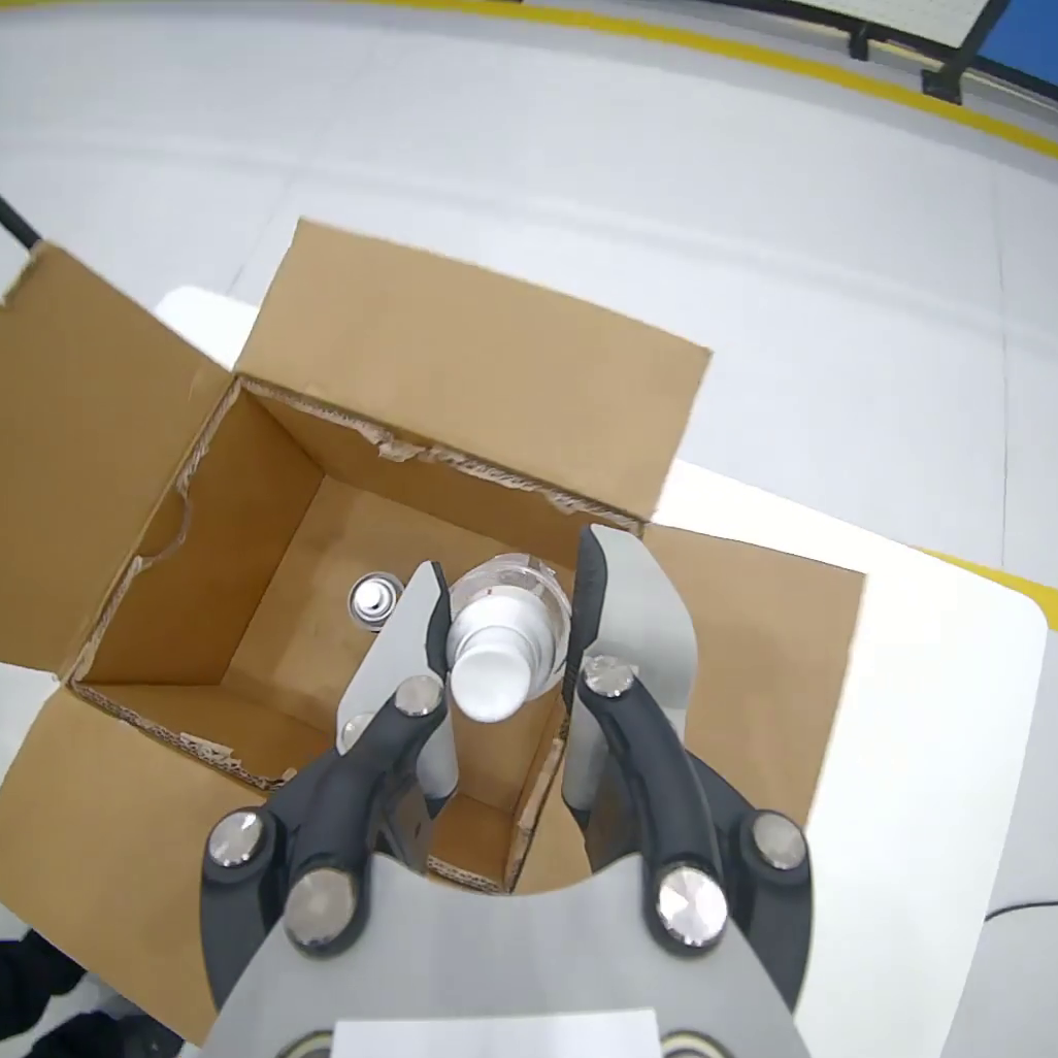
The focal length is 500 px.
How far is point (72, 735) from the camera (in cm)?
28.3
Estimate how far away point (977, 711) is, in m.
0.424
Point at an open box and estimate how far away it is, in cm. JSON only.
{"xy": [275, 516], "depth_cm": 44.2}
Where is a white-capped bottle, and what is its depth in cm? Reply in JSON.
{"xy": [502, 646], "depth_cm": 10.0}
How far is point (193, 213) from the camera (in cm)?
132.5
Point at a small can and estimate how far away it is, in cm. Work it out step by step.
Pixel: (376, 600)
Edge pixels: (357, 622), (388, 575)
Apparent size = √((388 − 357)² + (622 − 575)²) = 56 px
Actual size ≈ 3.9 cm
Depth = focal length × actual size ÷ apparent size = 500 × 3.9 ÷ 56 = 34.8 cm
